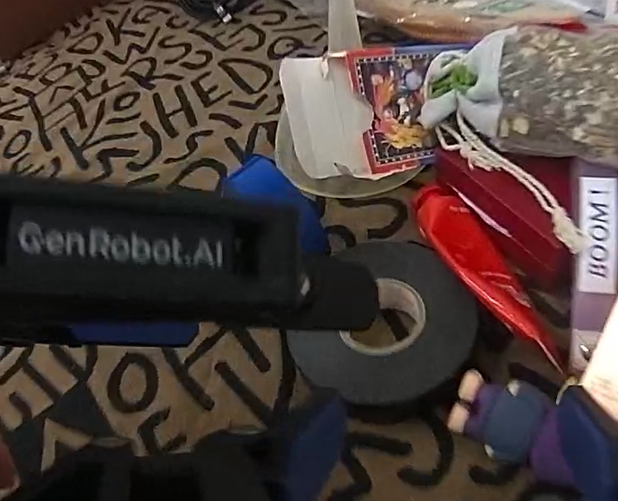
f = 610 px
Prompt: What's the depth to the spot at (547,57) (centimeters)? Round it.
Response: 22 cm

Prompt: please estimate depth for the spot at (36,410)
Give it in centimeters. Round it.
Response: 26 cm

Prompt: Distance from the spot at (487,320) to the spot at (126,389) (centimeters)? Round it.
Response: 16 cm

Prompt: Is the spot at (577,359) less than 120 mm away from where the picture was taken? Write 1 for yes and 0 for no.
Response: 0

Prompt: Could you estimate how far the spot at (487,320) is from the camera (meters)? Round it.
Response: 0.24 m

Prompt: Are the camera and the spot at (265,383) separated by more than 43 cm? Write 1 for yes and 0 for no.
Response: 0

